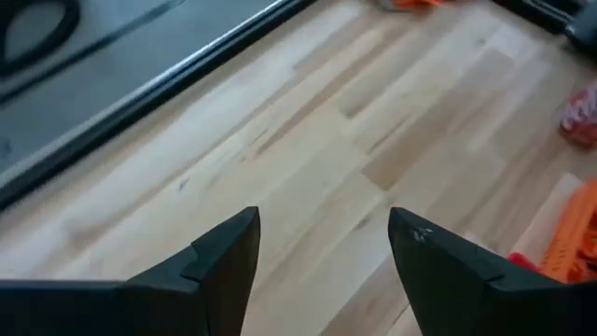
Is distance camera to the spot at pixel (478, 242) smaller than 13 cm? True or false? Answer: false
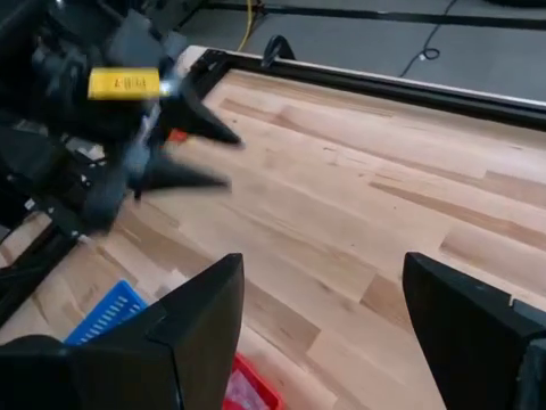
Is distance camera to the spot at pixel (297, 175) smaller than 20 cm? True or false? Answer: false
